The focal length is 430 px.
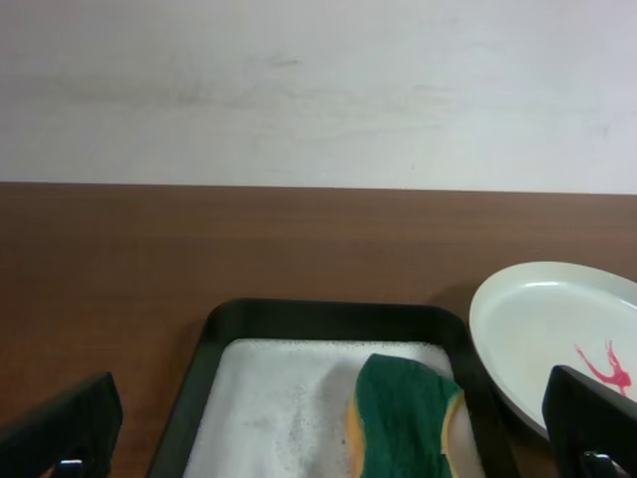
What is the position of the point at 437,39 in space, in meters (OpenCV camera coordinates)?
(0.151, -0.253, 0.538)

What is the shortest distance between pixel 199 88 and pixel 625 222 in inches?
23.27

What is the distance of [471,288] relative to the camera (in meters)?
0.419

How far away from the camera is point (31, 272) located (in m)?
0.427

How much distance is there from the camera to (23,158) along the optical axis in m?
0.615

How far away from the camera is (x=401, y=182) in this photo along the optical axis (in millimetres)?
630

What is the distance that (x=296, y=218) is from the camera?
0.538 meters

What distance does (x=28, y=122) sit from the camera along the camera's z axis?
592mm

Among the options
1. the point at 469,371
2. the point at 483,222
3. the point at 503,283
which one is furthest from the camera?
the point at 483,222

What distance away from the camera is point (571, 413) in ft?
0.274

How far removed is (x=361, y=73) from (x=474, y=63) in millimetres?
147

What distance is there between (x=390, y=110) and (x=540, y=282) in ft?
1.017

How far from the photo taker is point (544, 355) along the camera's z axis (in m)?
0.324

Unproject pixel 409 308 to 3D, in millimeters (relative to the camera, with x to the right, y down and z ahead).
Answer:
(72, 55, 338)

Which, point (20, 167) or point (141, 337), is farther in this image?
point (20, 167)

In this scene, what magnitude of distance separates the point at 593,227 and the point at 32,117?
0.755m

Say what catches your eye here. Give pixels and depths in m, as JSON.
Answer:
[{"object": "smaller white-bottomed tray", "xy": [268, 385], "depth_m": 0.307}, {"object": "pale green plate", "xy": [600, 348], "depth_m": 0.329}]

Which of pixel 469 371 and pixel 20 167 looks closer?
pixel 469 371
